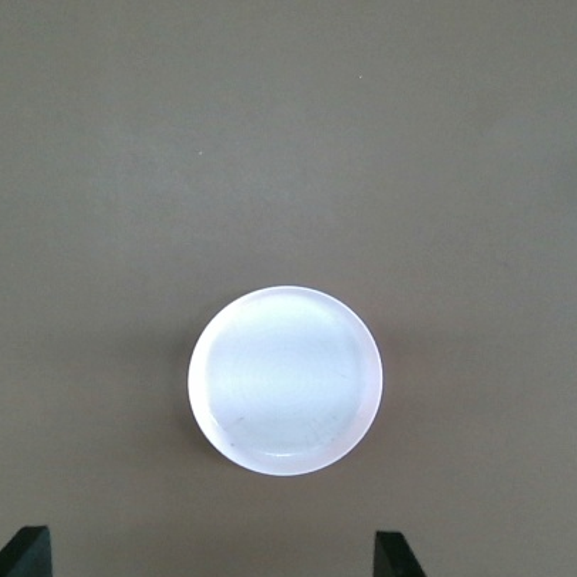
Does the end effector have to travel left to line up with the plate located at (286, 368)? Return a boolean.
false

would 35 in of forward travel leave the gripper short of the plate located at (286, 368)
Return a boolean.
false

